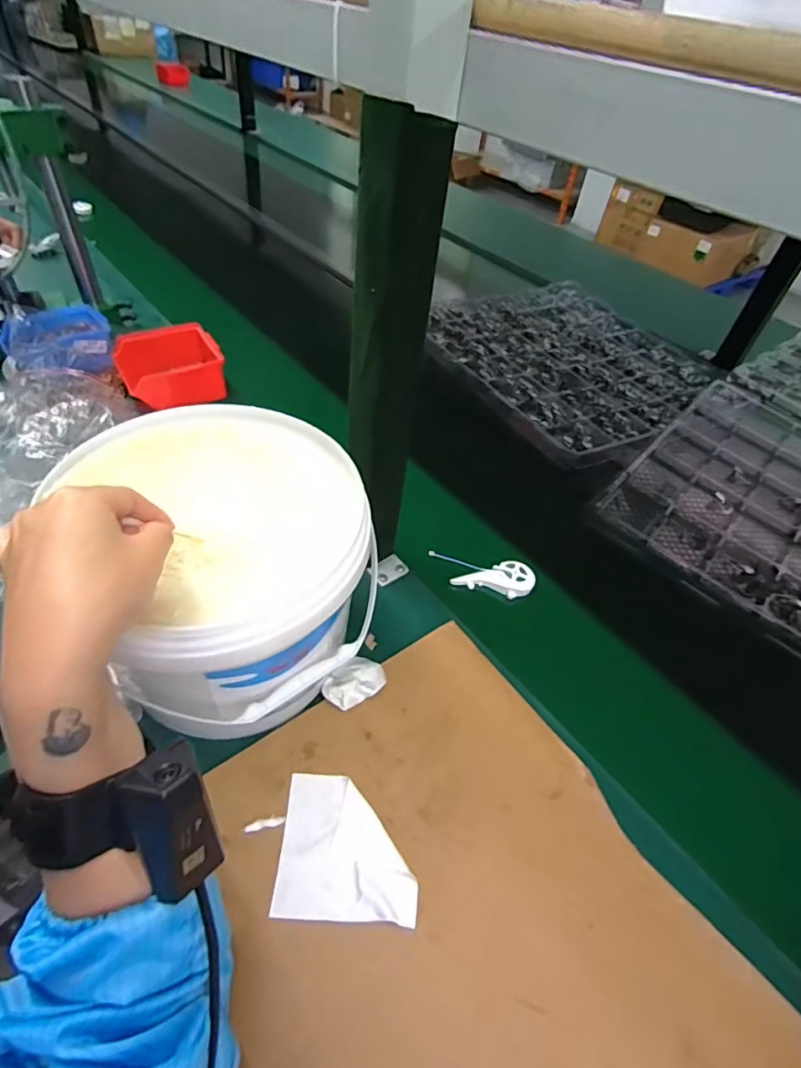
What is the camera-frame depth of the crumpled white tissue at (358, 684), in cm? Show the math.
Edge pixels: (328, 702), (380, 665)
Actual size parallel to the image plane ≈ 5.9 cm
Size in pixels = √((380 − 328)² + (702 − 665)²) = 64 px
Focal length ≈ 510 px
Depth = focal length × actual size ÷ size in pixels = 510 × 5.9 ÷ 64 = 47.0 cm
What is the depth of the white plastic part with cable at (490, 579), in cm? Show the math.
Edge pixels: (429, 557), (532, 570)
Actual size parallel to the image plane ≈ 12.0 cm
Size in pixels = √((532 − 429)² + (570 − 557)²) = 104 px
Depth = focal length × actual size ÷ size in pixels = 510 × 12.0 ÷ 104 = 58.8 cm
